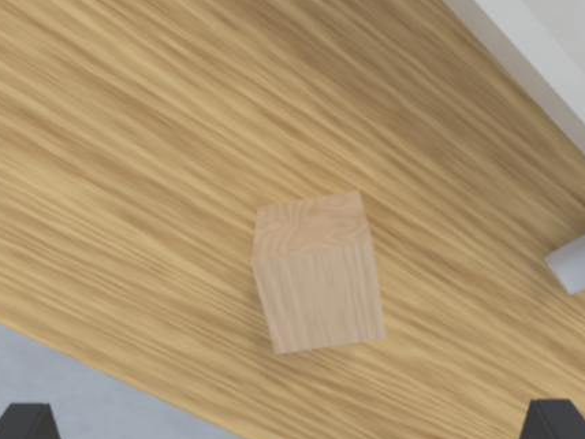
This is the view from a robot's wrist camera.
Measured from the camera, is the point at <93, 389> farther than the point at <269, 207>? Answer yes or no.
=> Yes
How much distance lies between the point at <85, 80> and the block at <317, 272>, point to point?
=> Roughly 0.10 m
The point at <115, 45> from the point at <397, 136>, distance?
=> Roughly 0.10 m
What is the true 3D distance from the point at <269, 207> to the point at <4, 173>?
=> Roughly 0.10 m
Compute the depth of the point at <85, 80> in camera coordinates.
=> Roughly 0.17 m
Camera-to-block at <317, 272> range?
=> Roughly 0.16 m
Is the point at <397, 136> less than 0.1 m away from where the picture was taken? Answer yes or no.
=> No
